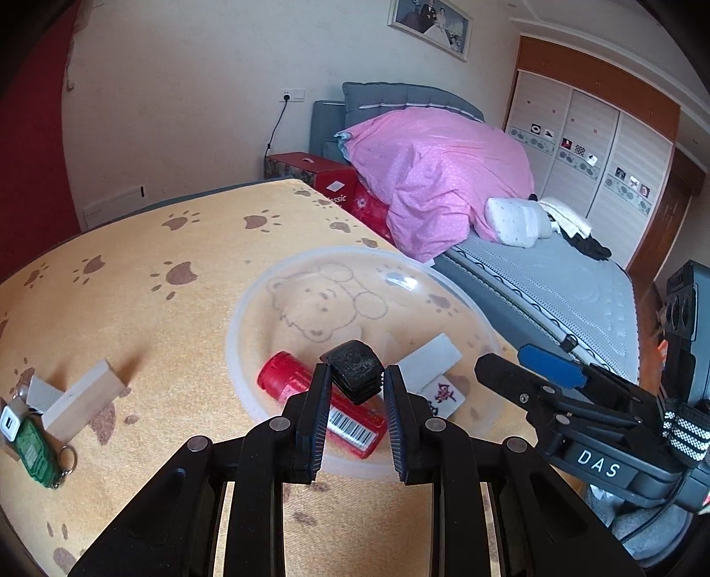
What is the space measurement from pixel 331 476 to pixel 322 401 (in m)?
0.099

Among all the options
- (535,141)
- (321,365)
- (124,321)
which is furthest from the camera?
(535,141)

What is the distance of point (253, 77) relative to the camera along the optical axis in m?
1.078

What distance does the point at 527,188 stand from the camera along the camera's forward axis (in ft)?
5.399

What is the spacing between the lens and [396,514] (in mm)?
137

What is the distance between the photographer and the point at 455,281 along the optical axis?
1.119m

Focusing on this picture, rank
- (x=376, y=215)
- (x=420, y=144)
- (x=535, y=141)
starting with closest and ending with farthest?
(x=420, y=144), (x=376, y=215), (x=535, y=141)

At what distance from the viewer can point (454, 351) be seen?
230 millimetres

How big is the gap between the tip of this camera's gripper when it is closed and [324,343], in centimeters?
10.6

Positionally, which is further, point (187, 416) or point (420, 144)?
point (420, 144)

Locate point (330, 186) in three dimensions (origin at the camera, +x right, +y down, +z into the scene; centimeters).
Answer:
(-12.6, -57.8, 128.0)

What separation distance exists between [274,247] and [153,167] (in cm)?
140.9

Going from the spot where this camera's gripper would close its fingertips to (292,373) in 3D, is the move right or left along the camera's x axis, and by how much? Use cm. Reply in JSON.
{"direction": "left", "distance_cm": 4.1}

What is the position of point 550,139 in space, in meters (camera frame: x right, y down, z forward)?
(2.435, -2.024, 2.306)

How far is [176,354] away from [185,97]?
60.45 inches

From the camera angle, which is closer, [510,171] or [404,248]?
[404,248]

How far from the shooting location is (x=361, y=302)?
0.279 meters

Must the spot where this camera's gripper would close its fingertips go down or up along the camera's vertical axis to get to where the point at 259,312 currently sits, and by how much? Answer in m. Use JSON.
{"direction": "up", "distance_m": 0.025}

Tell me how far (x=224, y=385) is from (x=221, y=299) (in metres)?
0.096

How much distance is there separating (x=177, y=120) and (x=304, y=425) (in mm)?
1644

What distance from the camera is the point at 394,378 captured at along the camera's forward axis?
107mm

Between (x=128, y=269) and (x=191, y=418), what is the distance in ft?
0.735

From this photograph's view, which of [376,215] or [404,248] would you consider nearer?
[404,248]

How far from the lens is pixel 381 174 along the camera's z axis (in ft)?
4.165

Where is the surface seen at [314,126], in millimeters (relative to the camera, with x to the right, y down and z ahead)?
(-264, -1131, 1496)

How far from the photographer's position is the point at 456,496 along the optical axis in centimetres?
4.8

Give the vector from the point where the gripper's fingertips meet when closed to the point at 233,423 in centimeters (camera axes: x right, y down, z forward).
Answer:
(-8.6, 5.1, 3.5)
